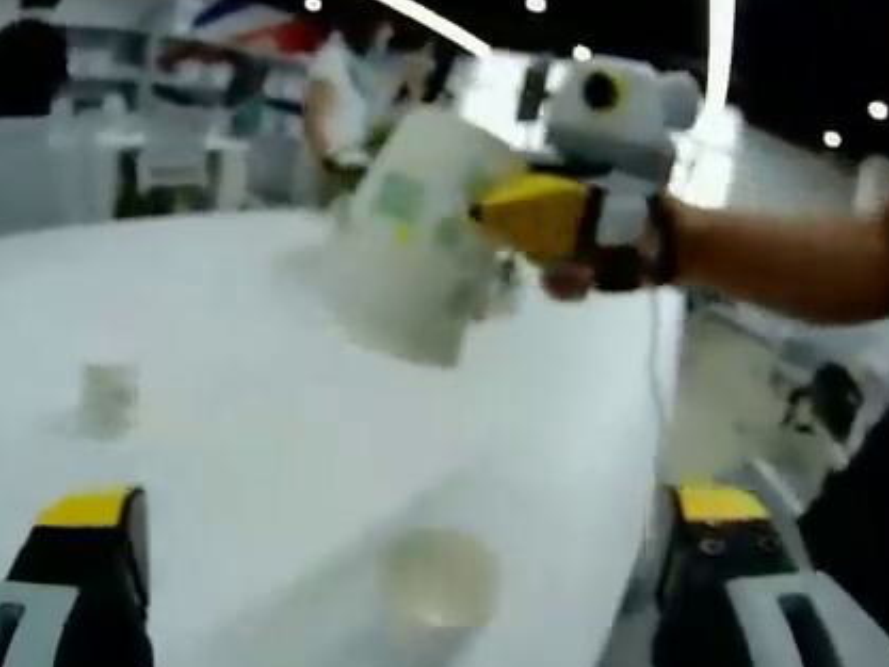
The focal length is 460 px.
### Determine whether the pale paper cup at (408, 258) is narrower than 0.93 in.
no

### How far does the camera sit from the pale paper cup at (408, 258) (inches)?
6.0 in

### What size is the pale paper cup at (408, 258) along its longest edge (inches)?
3.3 in

